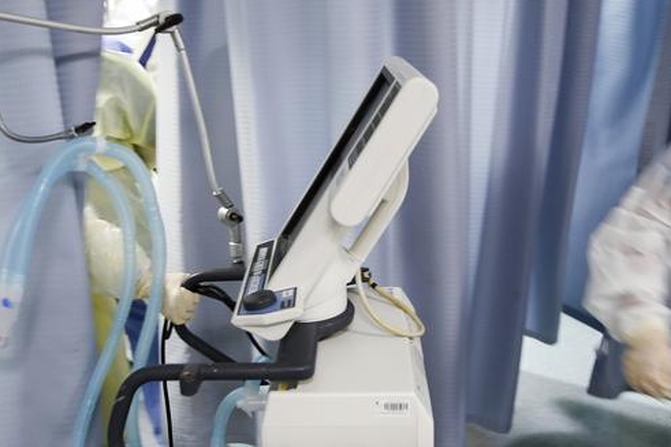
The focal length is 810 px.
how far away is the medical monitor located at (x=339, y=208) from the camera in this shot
1023 mm
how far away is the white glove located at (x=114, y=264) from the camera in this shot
1272 mm
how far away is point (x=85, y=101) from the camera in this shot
1192 mm
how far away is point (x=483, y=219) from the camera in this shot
1764 mm
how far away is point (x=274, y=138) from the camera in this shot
1456 mm
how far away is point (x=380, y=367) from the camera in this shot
1088 mm
